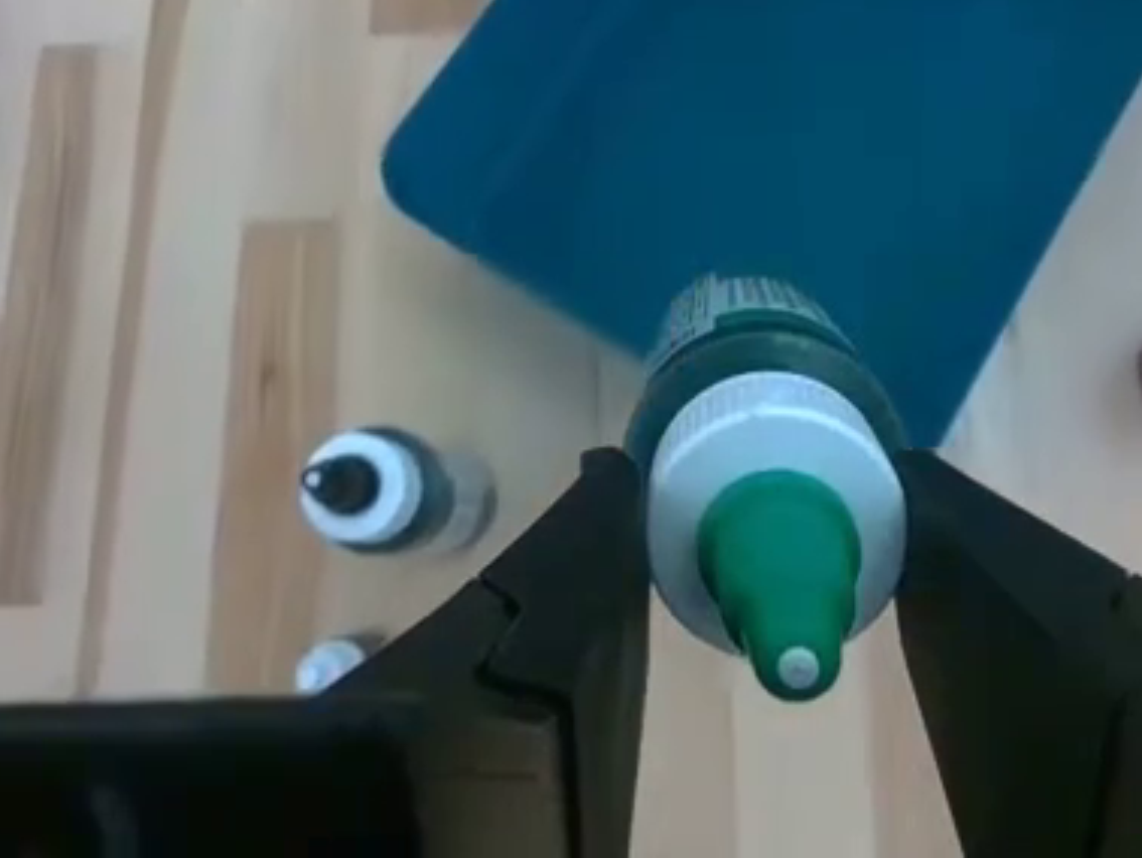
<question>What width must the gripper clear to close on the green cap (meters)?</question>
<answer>0.013 m</answer>
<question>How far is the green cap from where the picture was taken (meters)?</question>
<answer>0.090 m</answer>
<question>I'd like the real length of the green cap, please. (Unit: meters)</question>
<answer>0.021 m</answer>
